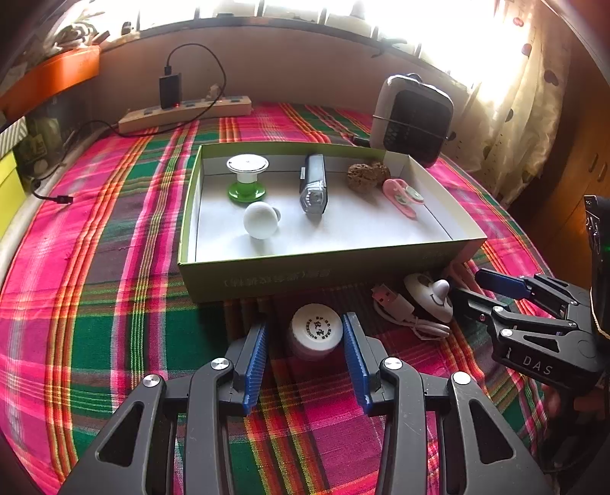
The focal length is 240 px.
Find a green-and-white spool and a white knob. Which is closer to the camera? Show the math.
Green-and-white spool: at (247, 179), depth ≈ 17.7 cm
White knob: at (261, 220), depth ≈ 15.0 cm
Comparison: 15.0 < 17.7
Answer: white knob
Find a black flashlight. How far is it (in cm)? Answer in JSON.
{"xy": [313, 185], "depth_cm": 17.6}
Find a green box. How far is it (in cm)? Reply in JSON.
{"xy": [313, 270], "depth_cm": 12.7}
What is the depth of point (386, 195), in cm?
23.4
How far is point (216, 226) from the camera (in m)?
0.166
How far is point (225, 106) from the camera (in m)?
0.333
